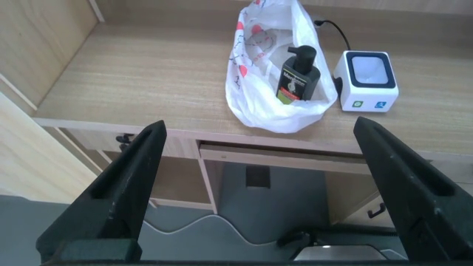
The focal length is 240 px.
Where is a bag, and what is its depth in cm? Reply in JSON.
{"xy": [254, 66], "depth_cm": 45.5}
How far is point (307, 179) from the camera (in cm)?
116.5
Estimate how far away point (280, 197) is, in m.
1.11
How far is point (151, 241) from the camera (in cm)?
100.7
